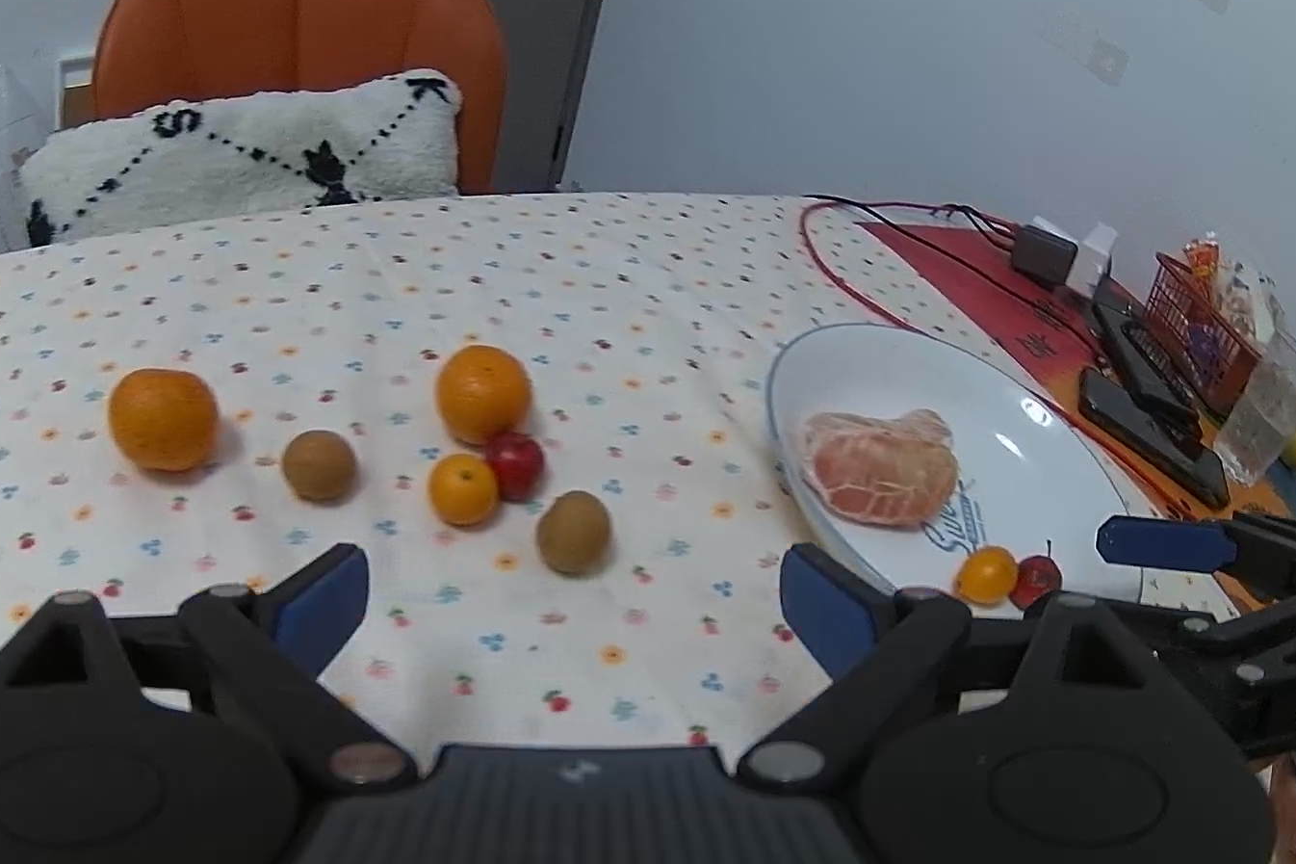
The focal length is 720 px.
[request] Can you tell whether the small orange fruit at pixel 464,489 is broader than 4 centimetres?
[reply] Nope.
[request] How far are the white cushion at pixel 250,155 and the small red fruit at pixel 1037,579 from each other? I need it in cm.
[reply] Between the white cushion at pixel 250,155 and the small red fruit at pixel 1037,579, the distance is 70.9 centimetres.
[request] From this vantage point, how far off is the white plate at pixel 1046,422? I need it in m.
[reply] In this image, the depth of the white plate at pixel 1046,422 is roughly 0.335 metres.
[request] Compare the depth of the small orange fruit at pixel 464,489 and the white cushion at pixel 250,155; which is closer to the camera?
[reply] The small orange fruit at pixel 464,489 and the white cushion at pixel 250,155 differ in depth, and the closer of them is the small orange fruit.
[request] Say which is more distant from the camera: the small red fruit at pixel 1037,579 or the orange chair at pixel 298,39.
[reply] For the small red fruit at pixel 1037,579 versus the orange chair at pixel 298,39, the deeper object is the orange chair.
